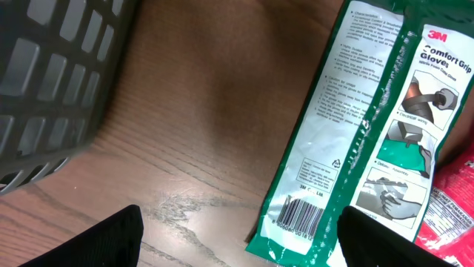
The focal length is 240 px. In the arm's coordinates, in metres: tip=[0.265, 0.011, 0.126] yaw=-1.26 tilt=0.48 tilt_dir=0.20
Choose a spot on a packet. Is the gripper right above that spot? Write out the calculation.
Packet: at (390, 87)
Where the gripper would land: (229, 171)
Gap right in the picture ~ 0.143 m
Gap up in the picture ~ 0.079 m
Picture right, in the arm's axes = (cos(yaw), sin(yaw)) = (cos(-1.26), sin(-1.26)) = (0.306, -0.952)
Picture up, in the arm's axes = (-sin(yaw), cos(yaw)) = (0.952, 0.306)
Move = gap right * picture right + gap up * picture up = 0.143 * (0.306, -0.952) + 0.079 * (0.952, 0.306) = (0.119, -0.112) m
Goal = tip + move = (0.265, 0.011) + (0.119, -0.112) = (0.384, -0.101) m
Distance to move = sqrt(0.119**2 + (-0.112)**2) = 0.163 m
Lined up (within 0.02 m)? 0.163 >= 0.02, so no
